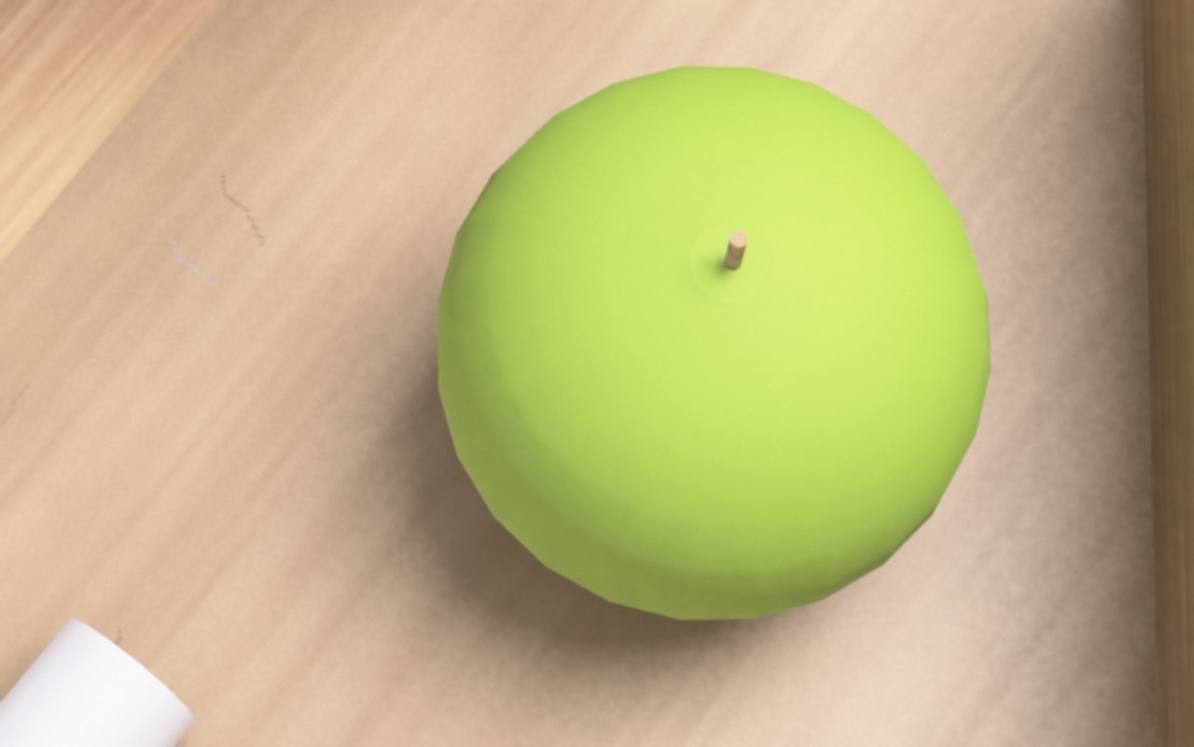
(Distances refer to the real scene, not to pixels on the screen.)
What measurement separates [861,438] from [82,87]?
157mm

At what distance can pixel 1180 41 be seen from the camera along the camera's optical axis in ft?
1.784

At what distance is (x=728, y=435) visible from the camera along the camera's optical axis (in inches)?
18.83

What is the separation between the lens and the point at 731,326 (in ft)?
1.567

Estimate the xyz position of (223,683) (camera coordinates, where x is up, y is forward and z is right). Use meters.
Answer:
(-0.048, 0.537, -0.058)

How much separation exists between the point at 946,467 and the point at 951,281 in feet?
0.090

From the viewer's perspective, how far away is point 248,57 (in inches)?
22.34

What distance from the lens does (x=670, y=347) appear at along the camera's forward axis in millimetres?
478

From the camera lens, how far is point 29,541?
542 millimetres

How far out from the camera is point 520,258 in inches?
19.26

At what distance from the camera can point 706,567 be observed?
490mm

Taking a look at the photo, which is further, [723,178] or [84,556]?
[84,556]

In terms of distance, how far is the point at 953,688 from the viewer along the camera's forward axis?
0.542 metres

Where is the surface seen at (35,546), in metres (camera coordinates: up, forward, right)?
(-0.027, 0.542, -0.089)

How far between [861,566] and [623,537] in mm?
38

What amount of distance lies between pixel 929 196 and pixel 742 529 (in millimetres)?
57

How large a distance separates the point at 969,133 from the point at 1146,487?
0.216ft

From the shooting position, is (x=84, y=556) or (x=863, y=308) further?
(x=84, y=556)

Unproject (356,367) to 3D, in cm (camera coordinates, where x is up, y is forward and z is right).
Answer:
(0.1, 55.3, -3.9)

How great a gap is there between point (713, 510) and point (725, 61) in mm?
113
